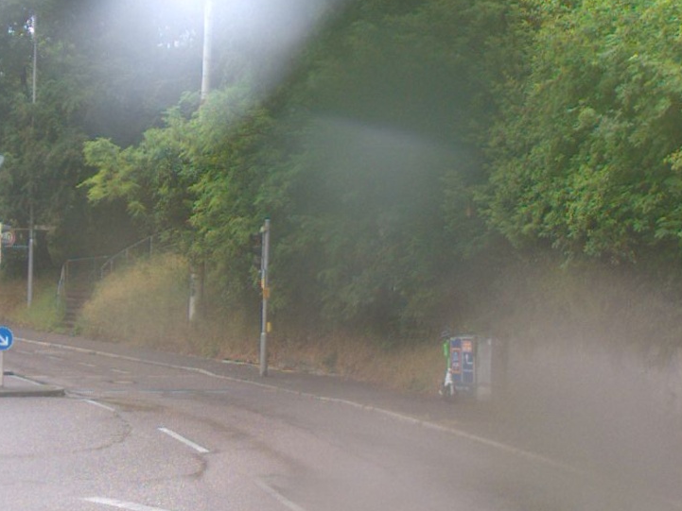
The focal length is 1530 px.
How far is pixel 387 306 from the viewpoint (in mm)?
32606

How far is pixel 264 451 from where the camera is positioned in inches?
723

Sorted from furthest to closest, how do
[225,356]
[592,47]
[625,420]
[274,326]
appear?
[225,356]
[274,326]
[625,420]
[592,47]

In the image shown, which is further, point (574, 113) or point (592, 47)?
point (574, 113)

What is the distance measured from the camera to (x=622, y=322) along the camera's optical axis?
22.3 m

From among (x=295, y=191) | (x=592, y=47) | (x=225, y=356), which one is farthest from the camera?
(x=225, y=356)

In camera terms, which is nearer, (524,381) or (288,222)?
(524,381)

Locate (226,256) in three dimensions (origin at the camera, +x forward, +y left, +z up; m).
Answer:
(37.83, 2.85, -0.02)

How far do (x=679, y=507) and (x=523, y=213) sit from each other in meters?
8.78

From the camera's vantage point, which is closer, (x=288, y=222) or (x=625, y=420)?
(x=625, y=420)

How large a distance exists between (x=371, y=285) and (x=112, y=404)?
339 inches

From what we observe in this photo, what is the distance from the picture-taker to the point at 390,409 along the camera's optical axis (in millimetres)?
24891

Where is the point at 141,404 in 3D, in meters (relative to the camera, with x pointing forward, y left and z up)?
(25.59, 3.37, -2.40)

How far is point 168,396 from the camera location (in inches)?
1109

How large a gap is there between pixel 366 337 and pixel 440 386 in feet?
18.3

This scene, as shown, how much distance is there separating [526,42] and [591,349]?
517 cm

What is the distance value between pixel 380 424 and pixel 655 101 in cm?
637

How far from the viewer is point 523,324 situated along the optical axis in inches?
1025

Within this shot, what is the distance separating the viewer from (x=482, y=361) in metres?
27.2

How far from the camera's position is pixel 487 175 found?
25.4m

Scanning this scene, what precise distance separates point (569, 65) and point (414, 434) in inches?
204

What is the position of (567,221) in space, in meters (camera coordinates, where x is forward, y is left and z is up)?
(20.78, -3.03, 0.43)

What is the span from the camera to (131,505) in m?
13.1
